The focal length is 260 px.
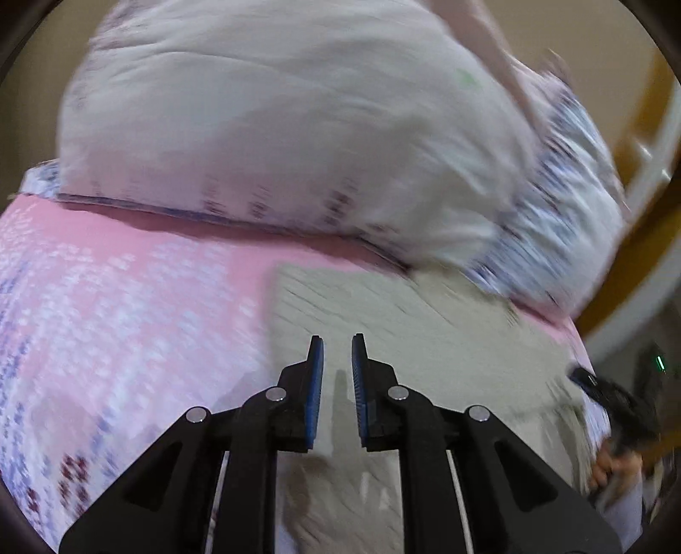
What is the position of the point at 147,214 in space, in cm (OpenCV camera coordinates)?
(-19.0, -6.3, 20.5)

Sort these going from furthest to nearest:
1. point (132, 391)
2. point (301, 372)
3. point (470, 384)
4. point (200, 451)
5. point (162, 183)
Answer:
point (470, 384)
point (162, 183)
point (132, 391)
point (301, 372)
point (200, 451)

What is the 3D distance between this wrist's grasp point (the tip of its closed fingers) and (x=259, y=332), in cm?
8.8

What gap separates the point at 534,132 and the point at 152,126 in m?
0.35

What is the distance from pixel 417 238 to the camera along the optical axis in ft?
0.74

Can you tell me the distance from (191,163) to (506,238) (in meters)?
0.35

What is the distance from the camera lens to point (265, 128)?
145mm

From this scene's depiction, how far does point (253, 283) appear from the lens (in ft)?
0.72

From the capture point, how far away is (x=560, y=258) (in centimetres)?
30.9

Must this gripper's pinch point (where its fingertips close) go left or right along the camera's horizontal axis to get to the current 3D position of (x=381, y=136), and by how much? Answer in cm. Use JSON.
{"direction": "right", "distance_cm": 3.0}

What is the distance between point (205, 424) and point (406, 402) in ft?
0.20

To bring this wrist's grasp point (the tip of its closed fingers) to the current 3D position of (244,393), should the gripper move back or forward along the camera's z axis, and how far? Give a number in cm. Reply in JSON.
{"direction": "forward", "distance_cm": 2.7}

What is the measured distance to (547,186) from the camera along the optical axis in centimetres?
28.3

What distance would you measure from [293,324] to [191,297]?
8.6cm

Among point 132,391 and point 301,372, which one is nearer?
point 301,372

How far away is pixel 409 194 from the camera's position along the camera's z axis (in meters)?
0.20

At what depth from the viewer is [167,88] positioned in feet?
0.37

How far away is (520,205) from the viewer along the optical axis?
0.802 ft

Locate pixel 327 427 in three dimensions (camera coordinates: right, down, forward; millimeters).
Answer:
(-8, 99, 155)

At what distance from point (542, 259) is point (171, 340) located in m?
0.46

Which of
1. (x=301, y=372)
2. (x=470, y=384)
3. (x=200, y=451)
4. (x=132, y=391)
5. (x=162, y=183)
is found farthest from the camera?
(x=470, y=384)

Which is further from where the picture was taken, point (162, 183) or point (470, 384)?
point (470, 384)

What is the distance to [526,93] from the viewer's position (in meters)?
0.17

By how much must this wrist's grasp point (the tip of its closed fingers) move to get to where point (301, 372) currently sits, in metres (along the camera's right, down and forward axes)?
(-0.014, 0.000, -0.037)

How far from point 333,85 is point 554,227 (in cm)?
37.2

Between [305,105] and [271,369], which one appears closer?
[305,105]

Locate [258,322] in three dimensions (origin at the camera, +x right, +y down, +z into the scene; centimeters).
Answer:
(-6.3, 3.5, 19.9)
